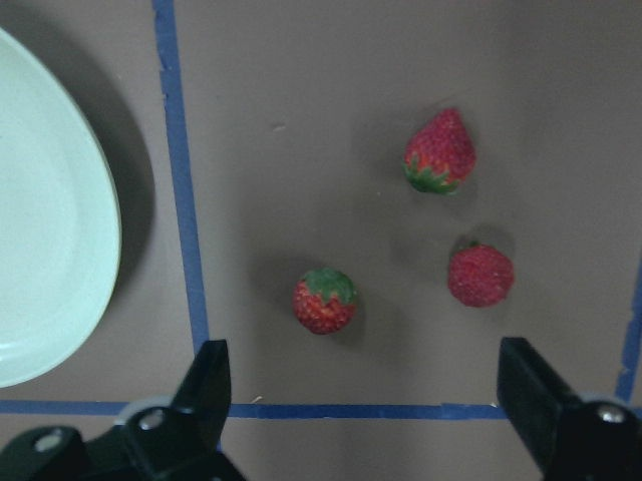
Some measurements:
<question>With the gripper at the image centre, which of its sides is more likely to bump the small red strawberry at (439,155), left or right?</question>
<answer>right</answer>
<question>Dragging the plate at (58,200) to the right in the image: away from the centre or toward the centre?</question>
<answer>toward the centre</answer>
